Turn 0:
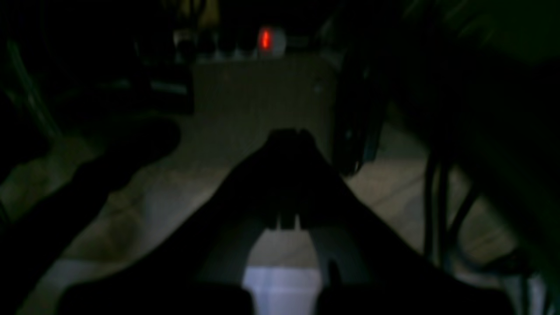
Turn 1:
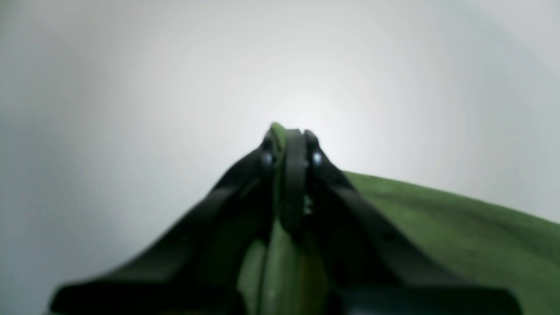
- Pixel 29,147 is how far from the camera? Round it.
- 0.13 meters or so.
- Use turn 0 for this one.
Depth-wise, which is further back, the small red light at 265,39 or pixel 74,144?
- The farther one is pixel 74,144.
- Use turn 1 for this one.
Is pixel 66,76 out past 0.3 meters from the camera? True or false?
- False
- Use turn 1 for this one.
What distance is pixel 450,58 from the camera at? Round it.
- It's 0.15 meters away.
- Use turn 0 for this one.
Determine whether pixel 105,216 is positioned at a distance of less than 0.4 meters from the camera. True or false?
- False
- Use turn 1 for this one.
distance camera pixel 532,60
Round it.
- Depth: 0.15 meters.
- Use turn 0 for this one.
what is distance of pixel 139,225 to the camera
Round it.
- Looks like 0.96 meters.
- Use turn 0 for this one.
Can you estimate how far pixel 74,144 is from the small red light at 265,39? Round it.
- Best guess: 0.71 meters.
